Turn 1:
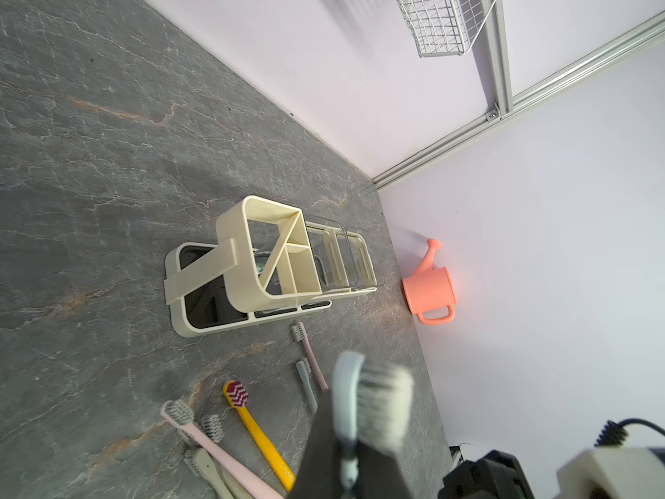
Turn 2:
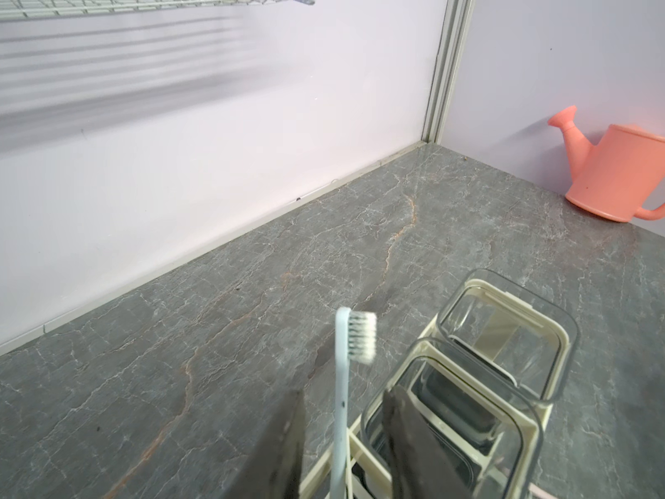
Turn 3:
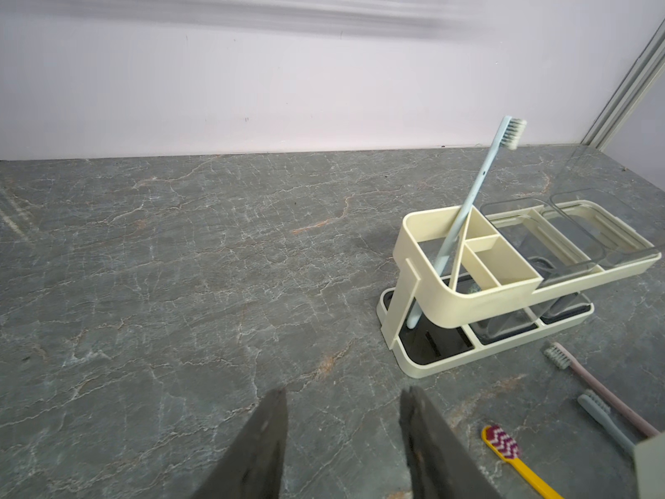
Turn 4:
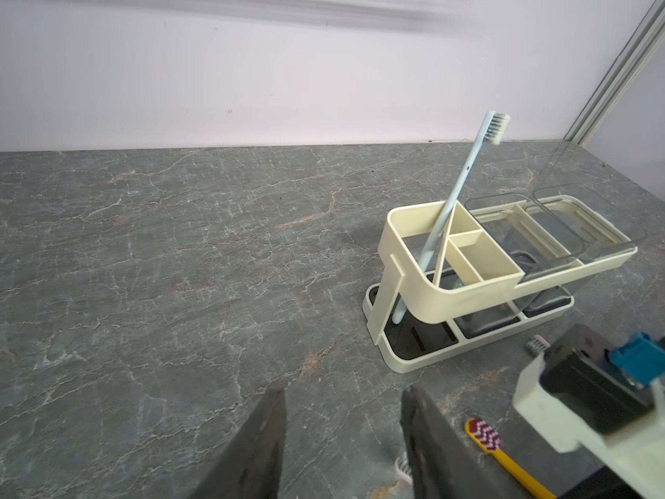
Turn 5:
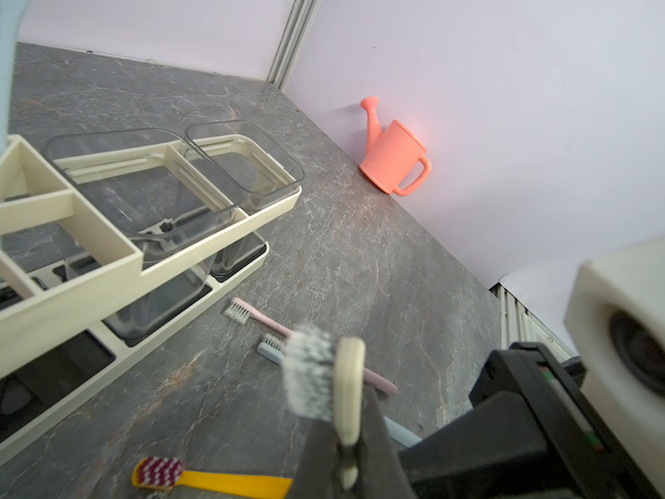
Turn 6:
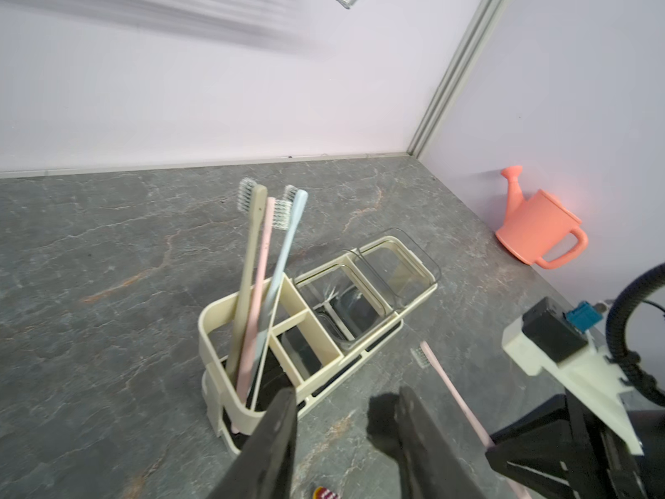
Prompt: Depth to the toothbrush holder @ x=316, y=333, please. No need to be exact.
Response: 21 centimetres

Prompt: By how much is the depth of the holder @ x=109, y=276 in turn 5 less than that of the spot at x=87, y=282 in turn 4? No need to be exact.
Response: 17 centimetres

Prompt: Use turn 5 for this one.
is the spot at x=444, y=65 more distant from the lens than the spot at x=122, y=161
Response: yes

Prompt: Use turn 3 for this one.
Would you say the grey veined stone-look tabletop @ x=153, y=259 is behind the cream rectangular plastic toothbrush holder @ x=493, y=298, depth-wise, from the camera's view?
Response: yes

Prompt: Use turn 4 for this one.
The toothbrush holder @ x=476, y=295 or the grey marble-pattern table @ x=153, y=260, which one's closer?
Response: the toothbrush holder

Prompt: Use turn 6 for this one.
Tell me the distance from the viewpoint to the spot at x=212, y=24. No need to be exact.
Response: 38 centimetres

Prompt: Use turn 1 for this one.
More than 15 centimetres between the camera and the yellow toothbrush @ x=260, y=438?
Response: yes

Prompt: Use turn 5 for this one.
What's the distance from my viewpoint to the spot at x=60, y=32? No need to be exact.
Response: 38 centimetres

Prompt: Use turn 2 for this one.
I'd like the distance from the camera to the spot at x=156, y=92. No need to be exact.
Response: 31 centimetres

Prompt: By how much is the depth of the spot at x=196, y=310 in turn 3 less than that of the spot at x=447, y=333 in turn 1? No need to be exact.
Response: 47 centimetres

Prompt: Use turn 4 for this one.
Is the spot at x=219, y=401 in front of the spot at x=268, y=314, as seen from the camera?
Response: yes

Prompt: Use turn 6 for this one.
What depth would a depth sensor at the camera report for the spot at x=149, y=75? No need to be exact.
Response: 38 centimetres

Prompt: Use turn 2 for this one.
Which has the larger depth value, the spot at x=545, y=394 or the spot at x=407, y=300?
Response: the spot at x=407, y=300

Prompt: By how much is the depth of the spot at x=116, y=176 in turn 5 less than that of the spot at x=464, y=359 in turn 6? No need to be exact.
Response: 19 centimetres

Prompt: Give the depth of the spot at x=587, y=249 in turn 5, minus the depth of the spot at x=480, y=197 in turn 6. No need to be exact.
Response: -14 centimetres

